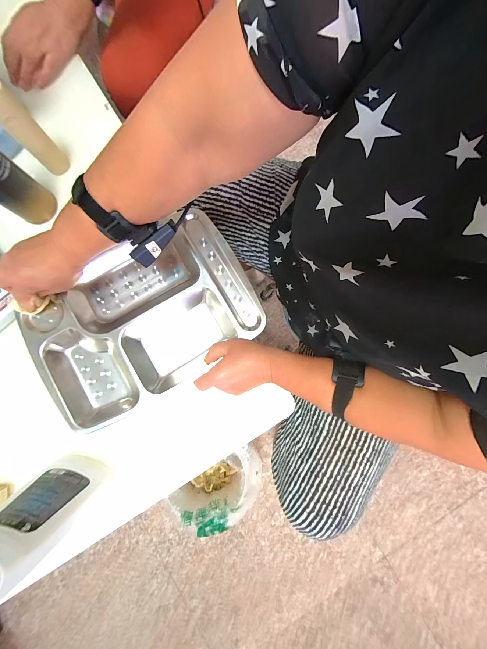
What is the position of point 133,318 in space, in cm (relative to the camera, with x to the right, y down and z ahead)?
(-17.1, -1.0, 37.9)

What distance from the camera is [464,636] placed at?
2.235ft

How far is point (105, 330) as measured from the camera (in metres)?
0.376

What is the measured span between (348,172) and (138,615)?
3.770 ft

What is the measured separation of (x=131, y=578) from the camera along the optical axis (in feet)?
2.338

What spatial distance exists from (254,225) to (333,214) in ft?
0.796

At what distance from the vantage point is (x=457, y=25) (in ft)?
0.382

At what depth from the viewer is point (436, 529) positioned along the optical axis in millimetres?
737

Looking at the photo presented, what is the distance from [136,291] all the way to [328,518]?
1.467 ft

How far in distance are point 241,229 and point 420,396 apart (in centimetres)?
37.2

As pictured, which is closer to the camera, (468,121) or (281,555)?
(468,121)

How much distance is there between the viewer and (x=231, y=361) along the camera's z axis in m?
0.328

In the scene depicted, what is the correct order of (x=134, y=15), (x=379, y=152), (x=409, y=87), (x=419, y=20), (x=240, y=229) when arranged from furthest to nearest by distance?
1. (x=134, y=15)
2. (x=240, y=229)
3. (x=379, y=152)
4. (x=409, y=87)
5. (x=419, y=20)

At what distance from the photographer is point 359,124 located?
172 mm

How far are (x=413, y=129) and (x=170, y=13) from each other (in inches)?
32.46

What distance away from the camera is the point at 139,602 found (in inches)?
27.61

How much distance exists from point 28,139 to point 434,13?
0.487 metres

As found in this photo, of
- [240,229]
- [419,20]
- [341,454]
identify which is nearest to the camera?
[419,20]

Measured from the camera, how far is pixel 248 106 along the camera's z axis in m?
0.175

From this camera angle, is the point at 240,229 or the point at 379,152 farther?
the point at 240,229

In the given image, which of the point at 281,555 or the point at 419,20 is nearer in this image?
the point at 419,20

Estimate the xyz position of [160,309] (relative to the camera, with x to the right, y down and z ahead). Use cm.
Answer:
(-13.1, -2.4, 38.6)

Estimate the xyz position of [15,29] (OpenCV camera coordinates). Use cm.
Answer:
(-36.5, -47.3, 39.0)
